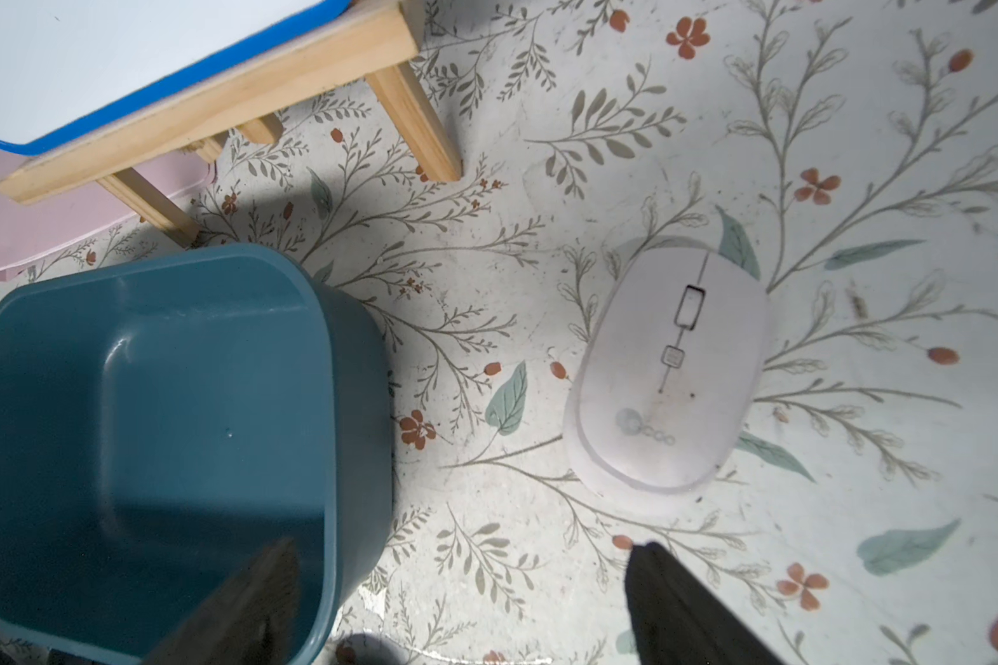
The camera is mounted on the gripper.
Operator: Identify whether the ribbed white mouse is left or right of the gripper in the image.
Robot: Right.
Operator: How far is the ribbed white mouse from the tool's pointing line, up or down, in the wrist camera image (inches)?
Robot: Up: 0.2 inches.
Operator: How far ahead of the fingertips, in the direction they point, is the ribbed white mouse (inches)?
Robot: 2.7 inches.
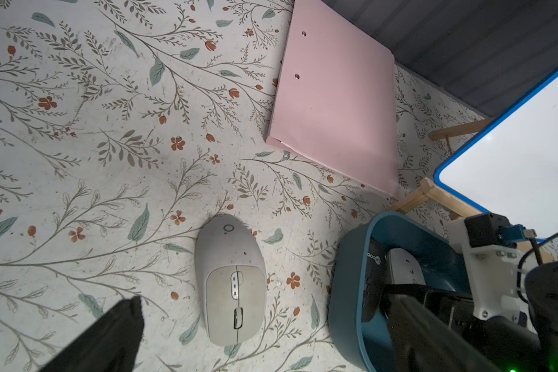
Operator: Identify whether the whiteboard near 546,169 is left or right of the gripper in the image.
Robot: Right.
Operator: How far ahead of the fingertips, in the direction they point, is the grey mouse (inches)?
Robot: 4.5 inches.
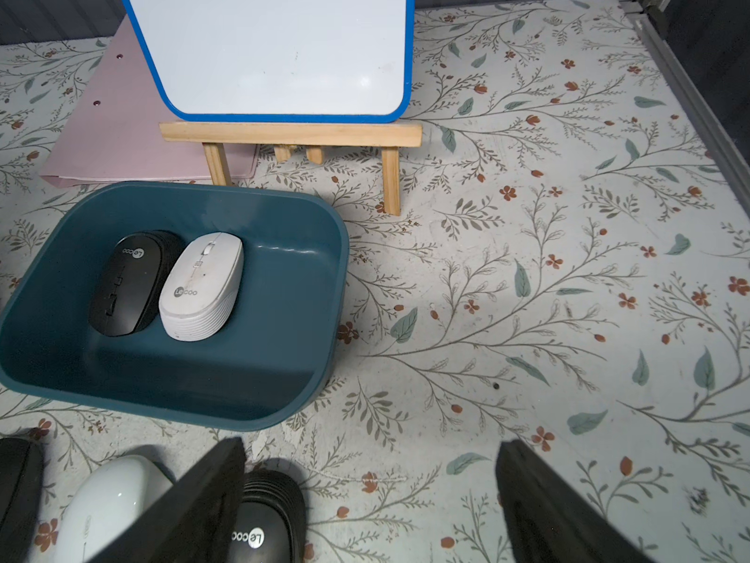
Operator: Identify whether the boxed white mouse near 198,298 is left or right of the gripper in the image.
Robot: Left.
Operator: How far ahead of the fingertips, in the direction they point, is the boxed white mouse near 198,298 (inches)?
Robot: 6.3 inches.
